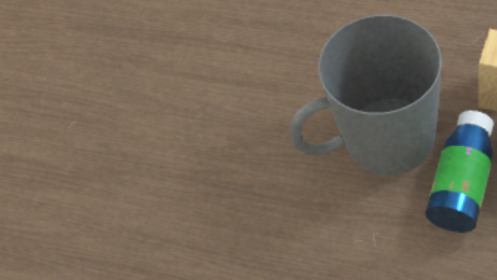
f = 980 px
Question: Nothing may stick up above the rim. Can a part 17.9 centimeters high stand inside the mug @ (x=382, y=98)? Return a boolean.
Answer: false

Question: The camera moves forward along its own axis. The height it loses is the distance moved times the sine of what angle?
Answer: about 56 degrees

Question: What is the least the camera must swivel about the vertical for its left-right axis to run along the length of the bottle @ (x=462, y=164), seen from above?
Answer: about 70 degrees

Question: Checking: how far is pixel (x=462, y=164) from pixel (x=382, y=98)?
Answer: about 12.3 centimeters

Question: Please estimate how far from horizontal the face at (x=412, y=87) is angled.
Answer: about 84 degrees

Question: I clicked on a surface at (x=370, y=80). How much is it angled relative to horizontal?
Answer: about 85 degrees

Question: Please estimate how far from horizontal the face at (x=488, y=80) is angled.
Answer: about 90 degrees

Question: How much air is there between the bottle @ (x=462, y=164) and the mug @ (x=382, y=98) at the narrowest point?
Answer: about 1.1 centimeters

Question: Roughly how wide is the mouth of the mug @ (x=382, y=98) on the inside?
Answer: about 9.7 centimeters

